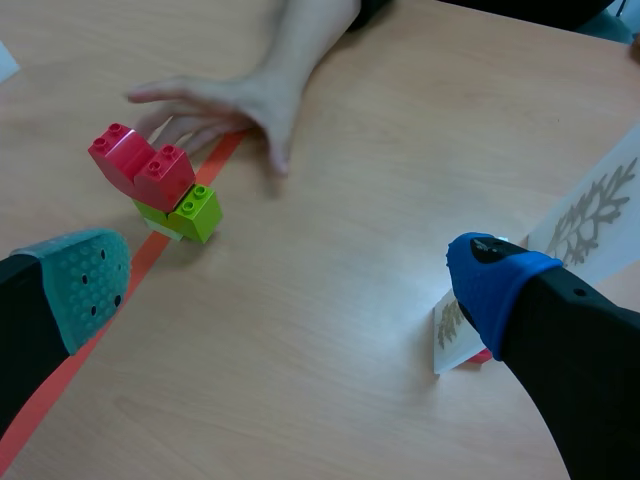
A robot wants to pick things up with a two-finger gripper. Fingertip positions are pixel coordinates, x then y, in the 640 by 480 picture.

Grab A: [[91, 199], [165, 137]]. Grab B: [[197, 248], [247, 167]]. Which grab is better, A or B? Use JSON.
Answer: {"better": "A", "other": "misses"}

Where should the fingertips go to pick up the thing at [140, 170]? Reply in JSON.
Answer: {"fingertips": [[119, 215], [179, 139]]}

